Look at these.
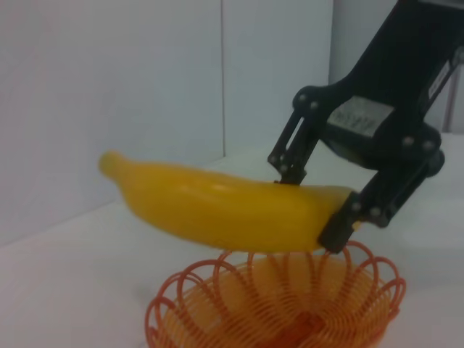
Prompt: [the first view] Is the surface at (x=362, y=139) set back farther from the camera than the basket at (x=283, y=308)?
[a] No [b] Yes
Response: a

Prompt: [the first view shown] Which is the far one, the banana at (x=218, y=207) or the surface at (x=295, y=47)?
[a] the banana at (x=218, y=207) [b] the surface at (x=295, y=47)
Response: b

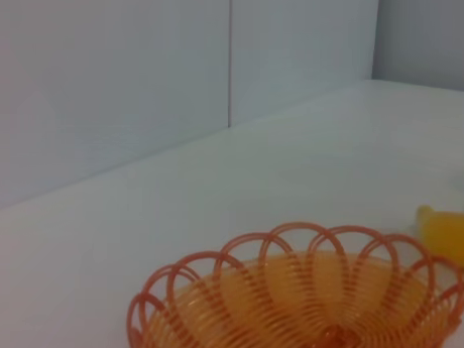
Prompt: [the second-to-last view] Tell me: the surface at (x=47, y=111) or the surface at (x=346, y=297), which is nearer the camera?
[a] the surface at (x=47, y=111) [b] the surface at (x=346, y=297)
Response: b

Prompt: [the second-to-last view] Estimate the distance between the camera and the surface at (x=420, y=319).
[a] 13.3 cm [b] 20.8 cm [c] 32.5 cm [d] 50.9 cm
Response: c

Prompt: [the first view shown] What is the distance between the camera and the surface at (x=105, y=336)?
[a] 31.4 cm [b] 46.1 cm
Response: a

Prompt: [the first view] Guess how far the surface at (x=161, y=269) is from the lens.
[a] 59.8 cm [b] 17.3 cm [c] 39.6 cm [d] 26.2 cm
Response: c

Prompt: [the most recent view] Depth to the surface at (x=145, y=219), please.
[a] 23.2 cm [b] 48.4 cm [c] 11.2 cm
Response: b

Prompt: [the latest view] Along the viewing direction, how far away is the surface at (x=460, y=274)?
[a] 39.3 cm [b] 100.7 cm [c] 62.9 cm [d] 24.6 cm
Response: a

